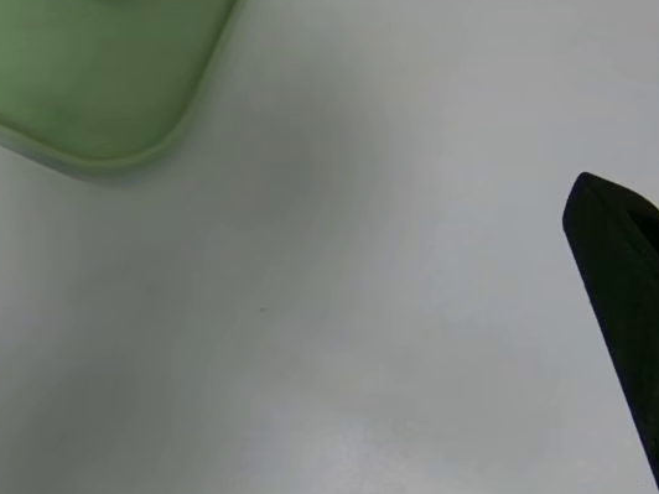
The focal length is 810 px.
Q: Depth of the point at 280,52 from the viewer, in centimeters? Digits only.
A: 28.4
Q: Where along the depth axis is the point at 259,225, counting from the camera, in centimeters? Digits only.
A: 27.8
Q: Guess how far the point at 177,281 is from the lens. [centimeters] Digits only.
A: 27.3
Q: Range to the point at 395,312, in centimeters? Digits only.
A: 28.2
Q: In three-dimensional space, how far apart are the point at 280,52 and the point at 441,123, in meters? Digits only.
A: 0.061
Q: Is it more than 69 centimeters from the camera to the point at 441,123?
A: no
